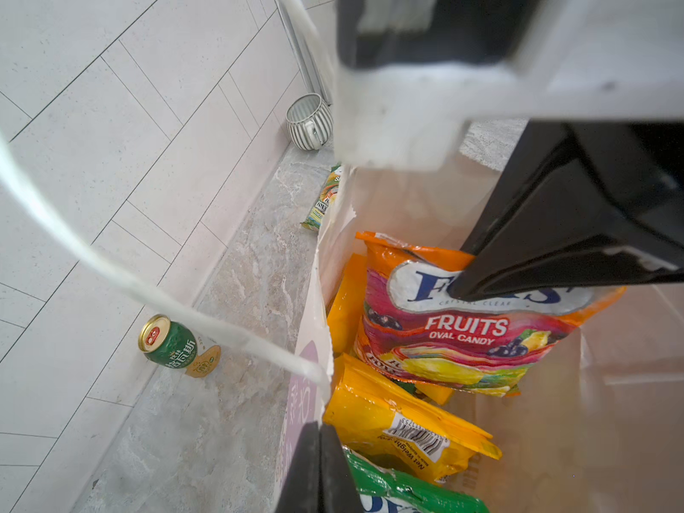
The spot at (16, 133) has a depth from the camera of 32 centimetres.
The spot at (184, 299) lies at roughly 54 centimetres from the camera.
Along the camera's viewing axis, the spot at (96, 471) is 42 centimetres out.
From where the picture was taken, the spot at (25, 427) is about 35 centimetres away.
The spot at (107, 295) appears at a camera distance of 43 centimetres.
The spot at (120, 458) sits 42 centimetres from the camera.
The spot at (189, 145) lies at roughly 51 centimetres from the camera.
